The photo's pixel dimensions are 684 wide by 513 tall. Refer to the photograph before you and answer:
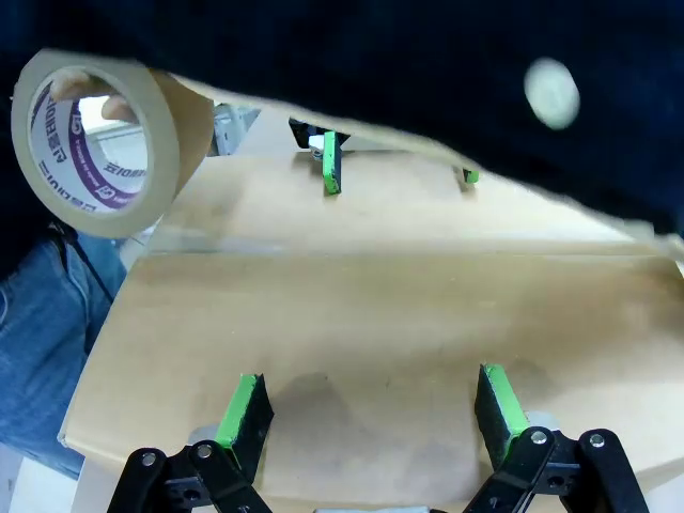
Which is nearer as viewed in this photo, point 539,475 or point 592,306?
point 539,475

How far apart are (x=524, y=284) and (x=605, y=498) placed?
0.433 feet

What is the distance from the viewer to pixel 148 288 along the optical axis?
203 millimetres

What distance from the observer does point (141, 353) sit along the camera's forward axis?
0.17 meters

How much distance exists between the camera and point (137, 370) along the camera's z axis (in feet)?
0.54

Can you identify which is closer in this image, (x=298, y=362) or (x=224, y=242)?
(x=298, y=362)

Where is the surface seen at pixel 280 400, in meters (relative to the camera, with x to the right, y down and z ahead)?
(-0.025, 0.057, 0.153)

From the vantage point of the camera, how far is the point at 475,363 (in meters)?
0.16

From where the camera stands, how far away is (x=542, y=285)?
0.600 feet

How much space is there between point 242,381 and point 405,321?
0.08 meters

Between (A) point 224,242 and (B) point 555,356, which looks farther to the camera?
(A) point 224,242

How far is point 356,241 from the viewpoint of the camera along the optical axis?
0.727 ft

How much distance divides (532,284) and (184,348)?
0.581 feet

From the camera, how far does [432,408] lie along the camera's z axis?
0.14 meters

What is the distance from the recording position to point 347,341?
0.561ft

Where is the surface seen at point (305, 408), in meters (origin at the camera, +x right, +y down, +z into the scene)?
(-0.015, 0.059, 0.150)

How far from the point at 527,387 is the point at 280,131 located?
19.66 inches

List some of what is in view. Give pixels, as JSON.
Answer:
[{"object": "tape roll", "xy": [91, 140]}]
